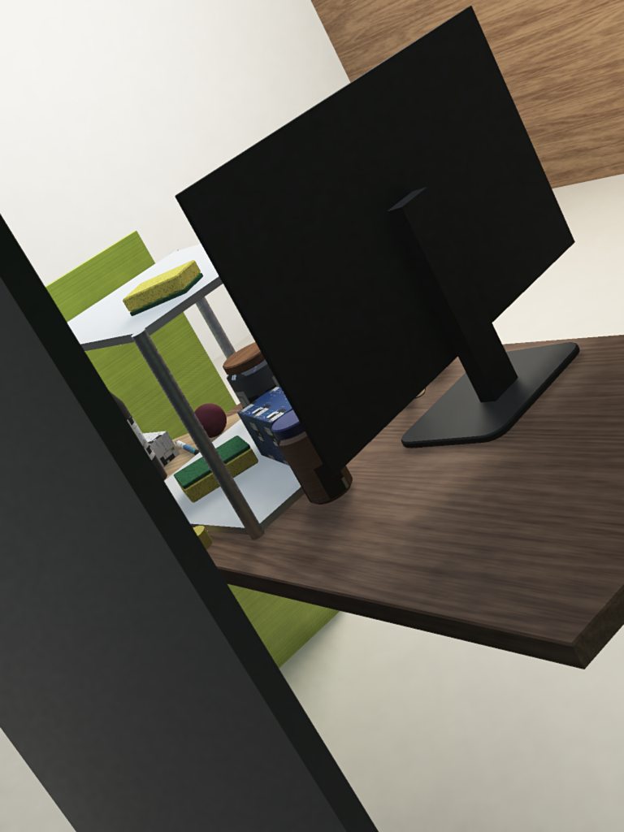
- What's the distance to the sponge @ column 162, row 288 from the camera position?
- 1.40 metres
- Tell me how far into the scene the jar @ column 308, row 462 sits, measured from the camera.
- 1.37 metres
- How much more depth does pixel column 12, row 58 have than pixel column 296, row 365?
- 3.31 metres
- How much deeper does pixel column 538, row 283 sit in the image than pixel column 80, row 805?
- 2.18 metres
